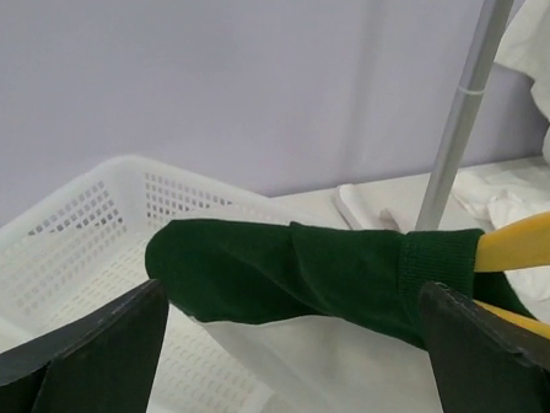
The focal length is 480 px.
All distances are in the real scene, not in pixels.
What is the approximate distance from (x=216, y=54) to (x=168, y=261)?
1.304 feet

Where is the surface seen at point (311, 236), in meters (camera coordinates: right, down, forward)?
(0.014, 0.012, 0.185)

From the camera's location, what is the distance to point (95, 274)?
59.9 cm

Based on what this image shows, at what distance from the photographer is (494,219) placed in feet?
2.062

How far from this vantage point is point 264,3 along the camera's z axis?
1.795 ft

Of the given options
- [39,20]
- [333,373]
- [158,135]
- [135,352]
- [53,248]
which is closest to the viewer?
[135,352]

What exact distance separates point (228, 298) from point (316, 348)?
0.155 feet

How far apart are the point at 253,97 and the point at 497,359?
0.556 metres

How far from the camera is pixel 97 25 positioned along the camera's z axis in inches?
20.77

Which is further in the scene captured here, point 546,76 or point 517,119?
point 517,119

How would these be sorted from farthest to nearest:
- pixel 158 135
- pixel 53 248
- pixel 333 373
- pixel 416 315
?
pixel 158 135 → pixel 53 248 → pixel 333 373 → pixel 416 315

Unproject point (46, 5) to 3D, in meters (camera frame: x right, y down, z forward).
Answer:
(-0.231, -0.203, 0.507)

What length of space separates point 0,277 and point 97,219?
13.4 cm

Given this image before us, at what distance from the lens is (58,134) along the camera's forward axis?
0.595 meters

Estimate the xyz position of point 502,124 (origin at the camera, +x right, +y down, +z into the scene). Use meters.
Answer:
(0.353, -0.126, 0.726)

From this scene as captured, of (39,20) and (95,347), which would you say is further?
(39,20)

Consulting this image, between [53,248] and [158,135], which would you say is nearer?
[53,248]

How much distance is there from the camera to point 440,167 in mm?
455

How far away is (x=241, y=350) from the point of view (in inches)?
9.53

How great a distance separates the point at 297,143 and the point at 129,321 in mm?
571

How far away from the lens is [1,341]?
1.756 feet

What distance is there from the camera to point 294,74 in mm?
607

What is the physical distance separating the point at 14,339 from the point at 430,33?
57.2 cm
